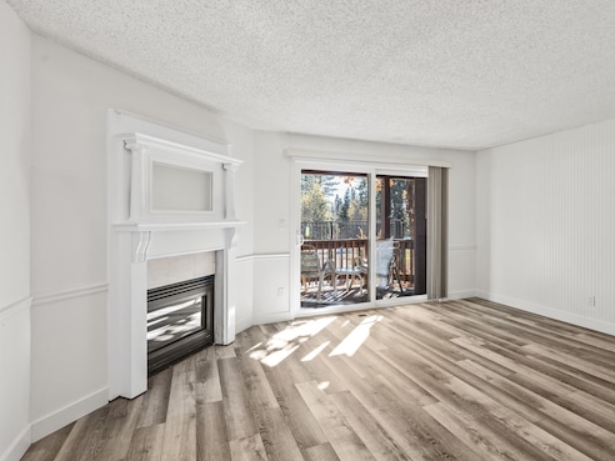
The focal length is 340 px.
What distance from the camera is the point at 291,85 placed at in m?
2.76

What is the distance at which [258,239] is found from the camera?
419 cm

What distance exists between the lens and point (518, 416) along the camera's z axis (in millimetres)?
2080

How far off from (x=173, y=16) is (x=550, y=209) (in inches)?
181

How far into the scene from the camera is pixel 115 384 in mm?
2557

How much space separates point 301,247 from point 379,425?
9.08 feet

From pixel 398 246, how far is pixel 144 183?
3675 mm

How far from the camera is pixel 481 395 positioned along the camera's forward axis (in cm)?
236

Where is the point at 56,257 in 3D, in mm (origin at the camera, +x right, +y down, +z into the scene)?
(-1538, 170, 2235)

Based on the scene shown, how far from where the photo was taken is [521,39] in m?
1.94

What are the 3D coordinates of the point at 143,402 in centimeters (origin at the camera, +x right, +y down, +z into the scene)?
(-114, 121, 249)

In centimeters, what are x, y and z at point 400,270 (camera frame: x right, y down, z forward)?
(150, 64, 526)

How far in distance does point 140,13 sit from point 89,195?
121cm

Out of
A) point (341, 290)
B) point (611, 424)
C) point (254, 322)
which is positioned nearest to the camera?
point (611, 424)

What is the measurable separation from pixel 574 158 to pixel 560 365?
254 cm

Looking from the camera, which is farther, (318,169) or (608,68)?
(318,169)

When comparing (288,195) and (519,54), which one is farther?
(288,195)

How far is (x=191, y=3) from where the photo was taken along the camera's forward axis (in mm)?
1758

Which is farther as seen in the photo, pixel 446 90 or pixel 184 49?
pixel 446 90

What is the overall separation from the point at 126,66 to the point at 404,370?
3.20 meters

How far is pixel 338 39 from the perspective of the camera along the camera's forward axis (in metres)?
2.03

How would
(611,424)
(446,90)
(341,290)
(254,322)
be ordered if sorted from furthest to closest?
(341,290) → (254,322) → (446,90) → (611,424)

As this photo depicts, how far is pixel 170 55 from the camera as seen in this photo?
2.34 meters
